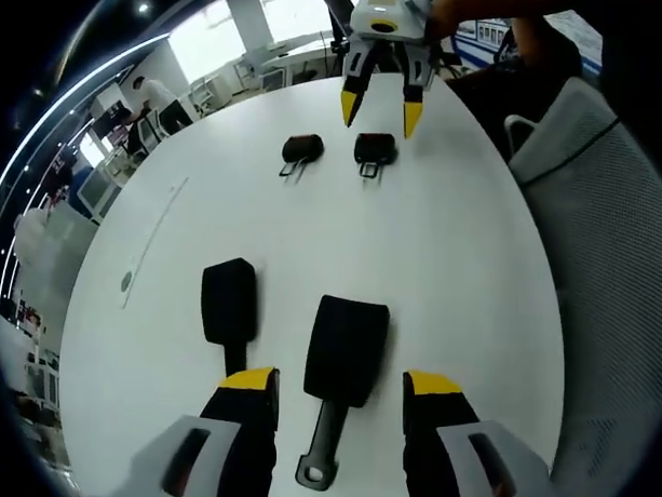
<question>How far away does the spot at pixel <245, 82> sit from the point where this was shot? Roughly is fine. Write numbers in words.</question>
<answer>Three thousand three hundred ninety-five millimetres.</answer>
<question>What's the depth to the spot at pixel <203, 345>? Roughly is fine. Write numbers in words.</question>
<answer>One hundred eighty-nine millimetres.</answer>
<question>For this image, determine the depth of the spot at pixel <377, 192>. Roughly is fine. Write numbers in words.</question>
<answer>Two hundred forty millimetres.</answer>
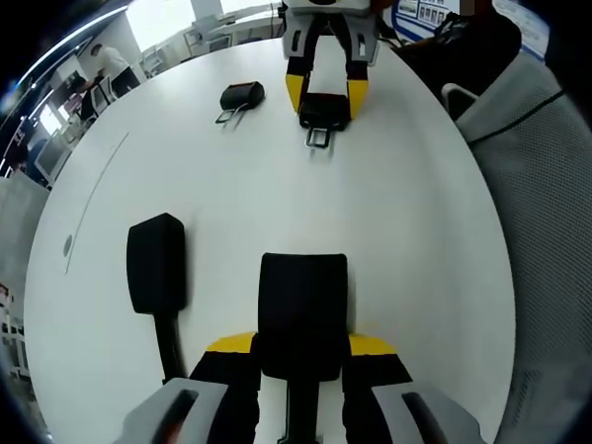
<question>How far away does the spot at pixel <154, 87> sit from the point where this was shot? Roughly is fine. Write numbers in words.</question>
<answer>Four hundred one millimetres.</answer>
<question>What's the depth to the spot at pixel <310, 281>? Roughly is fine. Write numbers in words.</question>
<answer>One hundred four millimetres.</answer>
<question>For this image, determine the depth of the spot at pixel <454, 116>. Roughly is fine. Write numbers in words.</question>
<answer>Four hundred sixty-one millimetres.</answer>
